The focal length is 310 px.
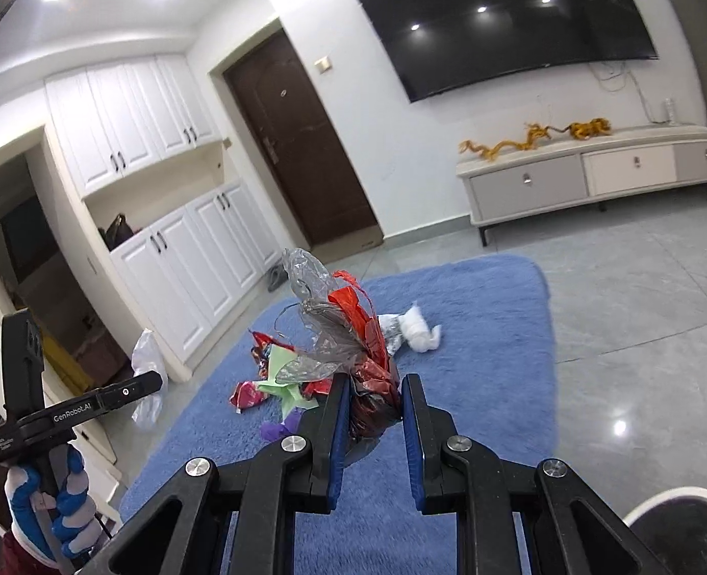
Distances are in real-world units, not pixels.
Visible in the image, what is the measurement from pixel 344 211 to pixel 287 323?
220.9cm

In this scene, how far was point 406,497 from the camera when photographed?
219 millimetres

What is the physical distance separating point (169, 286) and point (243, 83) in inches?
75.17

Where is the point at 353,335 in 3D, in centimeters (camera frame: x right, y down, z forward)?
(0.0, 1.8, 11.7)

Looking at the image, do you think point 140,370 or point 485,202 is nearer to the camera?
point 140,370

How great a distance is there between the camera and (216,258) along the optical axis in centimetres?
220.5

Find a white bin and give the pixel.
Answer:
(685,531)

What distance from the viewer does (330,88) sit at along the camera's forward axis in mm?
1604

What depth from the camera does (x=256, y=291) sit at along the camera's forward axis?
2.519 m

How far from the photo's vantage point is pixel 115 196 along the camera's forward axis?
1.660m

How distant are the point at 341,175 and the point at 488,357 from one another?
2.455 meters

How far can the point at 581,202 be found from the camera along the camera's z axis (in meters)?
1.216

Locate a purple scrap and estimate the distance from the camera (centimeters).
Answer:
[277, 427], 32.7 centimeters

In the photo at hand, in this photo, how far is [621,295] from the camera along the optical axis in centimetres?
79.3

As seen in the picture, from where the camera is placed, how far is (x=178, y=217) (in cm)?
194.2

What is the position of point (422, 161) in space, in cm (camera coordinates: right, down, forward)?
(38.3, -72.8, 167.8)

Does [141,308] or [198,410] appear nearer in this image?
[198,410]

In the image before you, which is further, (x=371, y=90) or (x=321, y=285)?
(x=371, y=90)

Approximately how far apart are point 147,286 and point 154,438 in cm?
91.3
